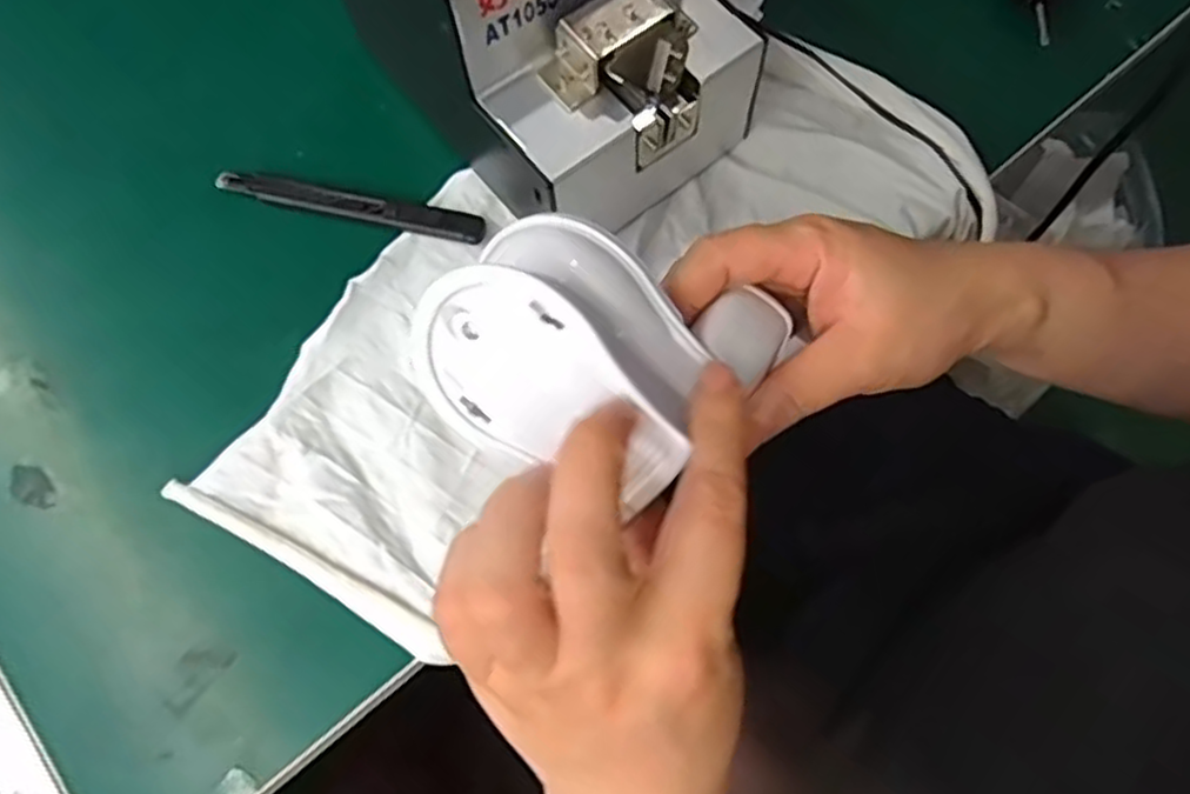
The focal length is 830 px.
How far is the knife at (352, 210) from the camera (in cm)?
42.7
